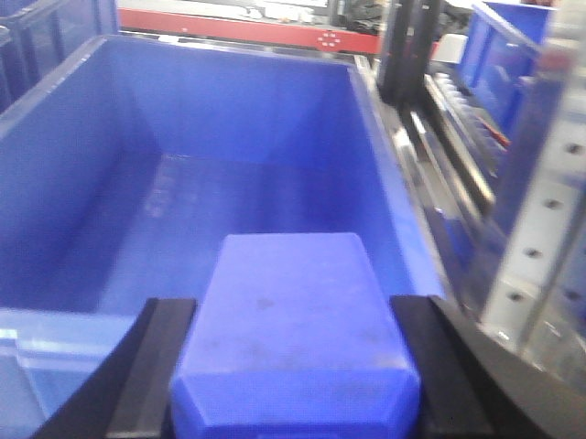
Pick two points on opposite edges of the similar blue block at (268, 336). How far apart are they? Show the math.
Physical span ≈ 3.9 cm
Opposite edges: (188, 336), (400, 336)
Apparent span = 400 − 188 = 212 px
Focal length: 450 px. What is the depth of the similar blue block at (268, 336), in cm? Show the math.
Distance from the camera = focal length × physical span ÷ apparent span = 450 × 3.9 ÷ 212 = 8.3 cm
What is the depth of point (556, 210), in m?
0.407
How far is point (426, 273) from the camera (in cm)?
31.1
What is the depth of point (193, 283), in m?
0.492
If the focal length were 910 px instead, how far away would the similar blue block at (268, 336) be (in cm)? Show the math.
Distance from the camera = focal length × physical span ÷ apparent span = 910 × 3.9 ÷ 212 = 16.7 cm
